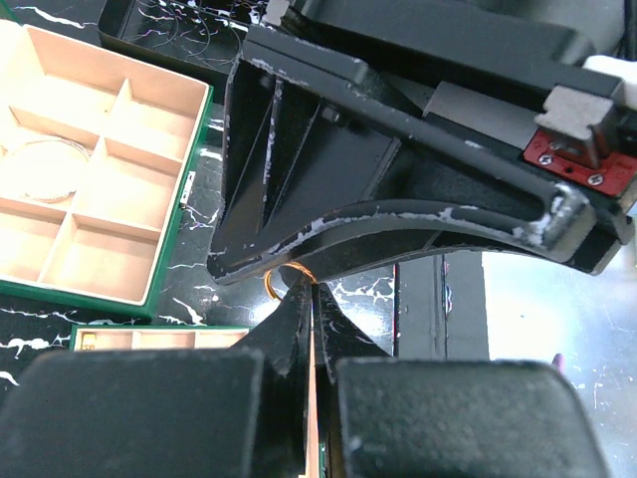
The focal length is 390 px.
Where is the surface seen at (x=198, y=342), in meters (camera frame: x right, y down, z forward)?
(-0.111, 0.091, 0.354)

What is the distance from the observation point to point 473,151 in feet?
0.230

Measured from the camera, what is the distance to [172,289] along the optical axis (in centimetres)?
37.3

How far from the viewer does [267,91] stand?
0.401ft

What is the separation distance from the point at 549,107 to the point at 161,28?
50.5 cm

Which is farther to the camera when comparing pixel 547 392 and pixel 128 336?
pixel 128 336

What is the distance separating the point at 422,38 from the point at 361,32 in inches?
0.69

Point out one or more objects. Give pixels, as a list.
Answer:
- small gold ring [279,283]

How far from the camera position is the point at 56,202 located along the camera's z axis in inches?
14.06

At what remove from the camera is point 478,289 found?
48.1 centimetres

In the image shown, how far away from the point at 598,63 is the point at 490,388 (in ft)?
0.208

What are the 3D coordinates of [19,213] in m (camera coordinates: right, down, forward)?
(-0.268, -0.026, 0.342)

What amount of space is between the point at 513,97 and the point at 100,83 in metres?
0.435

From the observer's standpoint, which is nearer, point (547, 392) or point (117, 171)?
point (547, 392)

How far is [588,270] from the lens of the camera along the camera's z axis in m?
0.106

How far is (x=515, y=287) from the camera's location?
503 millimetres

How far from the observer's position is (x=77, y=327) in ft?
1.042

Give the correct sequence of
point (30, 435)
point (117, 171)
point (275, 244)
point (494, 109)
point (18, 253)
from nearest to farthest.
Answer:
point (30, 435) → point (494, 109) → point (275, 244) → point (18, 253) → point (117, 171)
